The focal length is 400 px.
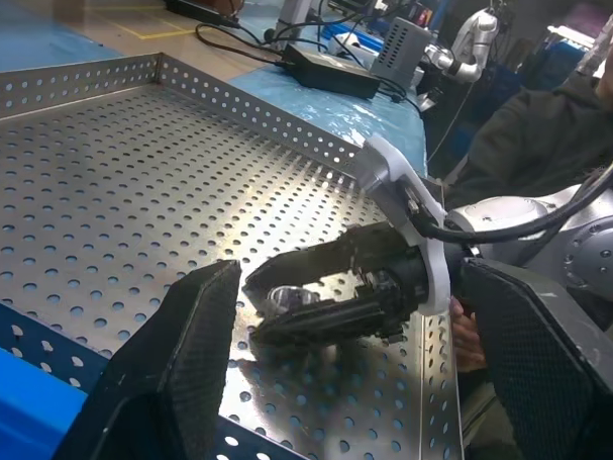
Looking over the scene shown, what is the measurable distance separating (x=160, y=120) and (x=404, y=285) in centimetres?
34.5

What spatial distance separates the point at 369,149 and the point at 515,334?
0.507 feet

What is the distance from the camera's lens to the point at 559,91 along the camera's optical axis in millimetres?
835

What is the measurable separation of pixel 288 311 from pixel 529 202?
0.17 m

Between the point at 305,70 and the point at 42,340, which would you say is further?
the point at 305,70

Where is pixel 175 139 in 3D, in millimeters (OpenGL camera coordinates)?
(-139, 96, -420)

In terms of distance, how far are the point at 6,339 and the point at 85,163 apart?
19.1cm

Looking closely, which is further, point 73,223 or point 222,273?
point 73,223

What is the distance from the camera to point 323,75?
0.80 m

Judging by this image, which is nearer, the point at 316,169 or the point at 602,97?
the point at 316,169

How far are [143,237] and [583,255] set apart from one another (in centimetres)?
28.5

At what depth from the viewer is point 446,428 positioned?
231 mm

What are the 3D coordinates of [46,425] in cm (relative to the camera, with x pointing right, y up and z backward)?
(-7.3, -5.5, -11.0)

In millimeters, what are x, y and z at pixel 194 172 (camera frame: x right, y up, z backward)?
(-106, 54, -377)

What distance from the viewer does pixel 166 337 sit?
0.223ft

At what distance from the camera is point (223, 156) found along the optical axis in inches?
16.84

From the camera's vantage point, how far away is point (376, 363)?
0.26 metres

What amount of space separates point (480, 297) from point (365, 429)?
0.15 metres

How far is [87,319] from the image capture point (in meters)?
0.21

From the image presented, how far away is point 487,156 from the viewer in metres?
0.83

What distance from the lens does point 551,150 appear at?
811 millimetres

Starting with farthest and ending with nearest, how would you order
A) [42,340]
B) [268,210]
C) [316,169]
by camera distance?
[316,169]
[268,210]
[42,340]

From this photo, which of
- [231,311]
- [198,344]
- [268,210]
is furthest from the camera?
[268,210]
